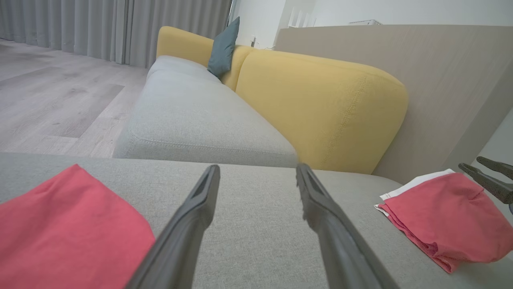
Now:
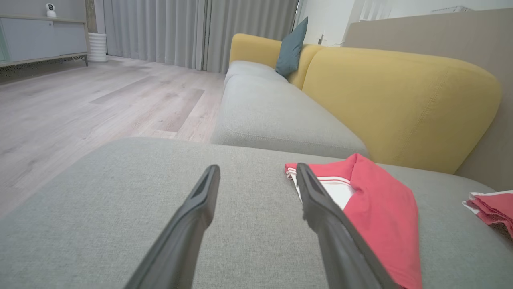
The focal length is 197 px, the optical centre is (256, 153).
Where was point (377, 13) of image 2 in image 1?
[304, 21]
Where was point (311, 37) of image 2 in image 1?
[243, 38]
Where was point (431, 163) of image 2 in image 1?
[353, 165]
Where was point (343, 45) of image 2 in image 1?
[274, 49]
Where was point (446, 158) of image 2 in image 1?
[366, 159]
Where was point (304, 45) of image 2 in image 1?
[237, 46]
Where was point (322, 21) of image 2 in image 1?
[255, 24]
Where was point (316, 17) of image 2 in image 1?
[248, 18]
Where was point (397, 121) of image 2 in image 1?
[323, 124]
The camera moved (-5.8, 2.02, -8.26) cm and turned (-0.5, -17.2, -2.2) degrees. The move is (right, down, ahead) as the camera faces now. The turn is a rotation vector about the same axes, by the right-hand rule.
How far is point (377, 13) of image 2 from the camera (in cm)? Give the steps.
In image 1: (304, 21)
Lens distortion: too large to triangulate
Estimated depth ≈ 152.7 cm
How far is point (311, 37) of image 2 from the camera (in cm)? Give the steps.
In image 1: (243, 38)
Lens distortion: small
With the camera's turn undone = (243, 38) rotated by (0.5, 17.2, 2.2) degrees = (308, 33)
Shift in y = 33 - 37 = -4 px, too small to triangulate
Estimated depth ≈ 241.1 cm
